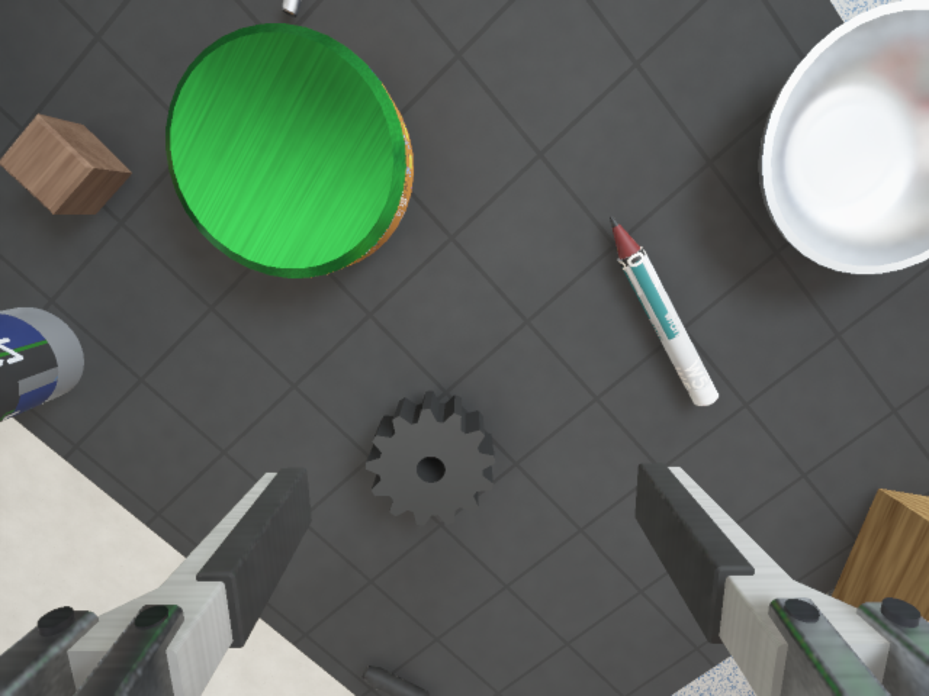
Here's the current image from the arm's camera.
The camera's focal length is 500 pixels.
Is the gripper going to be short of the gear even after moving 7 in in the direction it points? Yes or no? No.
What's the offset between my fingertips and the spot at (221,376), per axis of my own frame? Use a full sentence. In the end effector's own frame, reaching the spot at (221,376) takes a move of 4.5 in left, 0.1 in up and 3.9 in forward.
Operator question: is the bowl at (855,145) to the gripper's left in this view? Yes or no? No.
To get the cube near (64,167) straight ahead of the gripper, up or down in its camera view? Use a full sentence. As shown by the wrist cam, the gripper reaches the cube near (64,167) in aim by moving up.
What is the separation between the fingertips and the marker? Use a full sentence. Distance from the claw tips to the marker is estimated at 5.0 in.
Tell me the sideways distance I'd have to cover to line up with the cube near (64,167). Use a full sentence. Lining my fingers up with the cube near (64,167) takes a sideways move of 5.9 in left.
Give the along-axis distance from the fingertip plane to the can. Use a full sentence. Depth-wise, along the approach, the can lies in front of the fingers by 2.5 in.
